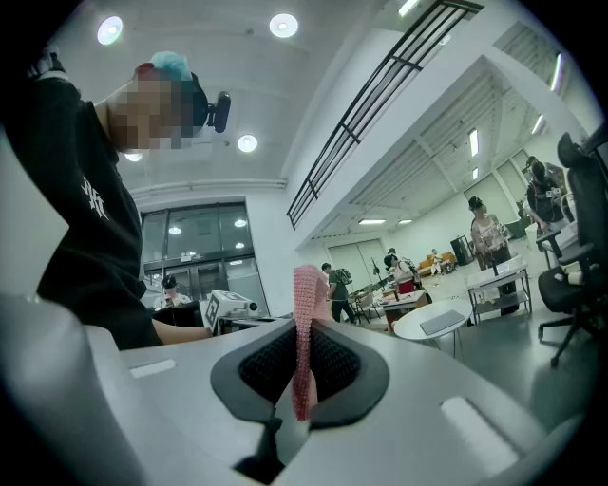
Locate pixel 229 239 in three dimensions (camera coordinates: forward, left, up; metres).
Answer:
(4.120, 2.266, 0.204)

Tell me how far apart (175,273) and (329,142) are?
496.6 cm

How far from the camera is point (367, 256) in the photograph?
6052mm

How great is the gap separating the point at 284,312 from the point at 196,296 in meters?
2.379

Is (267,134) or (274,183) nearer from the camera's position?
(267,134)

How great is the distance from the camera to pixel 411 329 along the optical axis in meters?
0.674

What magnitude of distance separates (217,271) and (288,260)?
6.871 feet

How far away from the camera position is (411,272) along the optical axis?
7.204 ft

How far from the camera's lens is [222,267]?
3.737 m

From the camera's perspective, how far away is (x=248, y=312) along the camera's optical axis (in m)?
0.258

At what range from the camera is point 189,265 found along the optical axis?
10.896 feet

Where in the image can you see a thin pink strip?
[305, 332]

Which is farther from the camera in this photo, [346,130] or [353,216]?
[353,216]

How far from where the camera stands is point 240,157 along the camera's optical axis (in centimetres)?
383.7

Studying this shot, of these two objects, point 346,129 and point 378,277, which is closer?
point 346,129

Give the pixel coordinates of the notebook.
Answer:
[443,322]

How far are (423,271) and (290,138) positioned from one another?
7.301 m

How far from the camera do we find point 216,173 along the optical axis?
3.945m

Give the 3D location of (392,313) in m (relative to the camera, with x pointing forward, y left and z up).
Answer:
(1.999, -1.469, -1.107)
